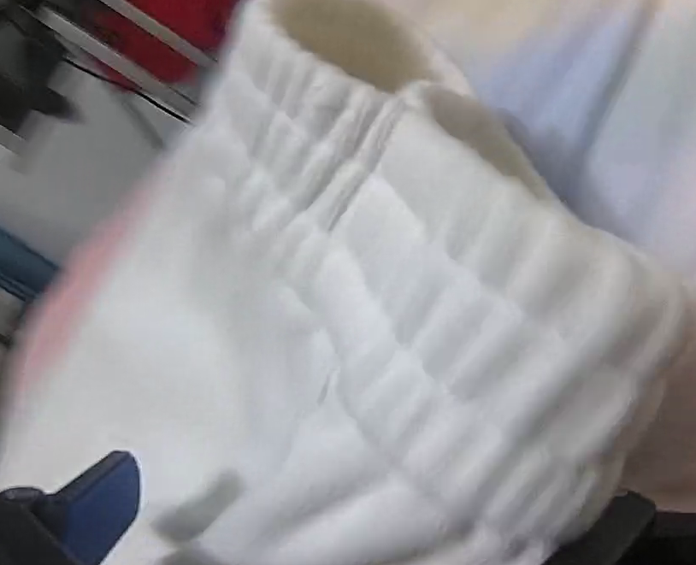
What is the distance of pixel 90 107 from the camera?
1.890 meters

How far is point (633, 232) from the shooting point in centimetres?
17.2

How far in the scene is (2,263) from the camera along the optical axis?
2.088 m

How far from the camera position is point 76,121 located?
1913mm

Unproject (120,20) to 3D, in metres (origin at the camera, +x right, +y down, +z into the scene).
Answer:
(-0.513, -0.614, 1.318)

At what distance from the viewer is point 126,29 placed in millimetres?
1337

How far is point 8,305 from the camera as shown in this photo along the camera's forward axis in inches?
80.35

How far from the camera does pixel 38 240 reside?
2.139 metres

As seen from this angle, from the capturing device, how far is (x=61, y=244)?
2.158 m

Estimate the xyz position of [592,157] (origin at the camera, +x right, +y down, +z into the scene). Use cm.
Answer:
(8.1, -4.2, 19.9)

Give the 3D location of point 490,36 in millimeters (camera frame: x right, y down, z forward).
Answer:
(69, -119, 286)

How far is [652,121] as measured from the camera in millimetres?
185
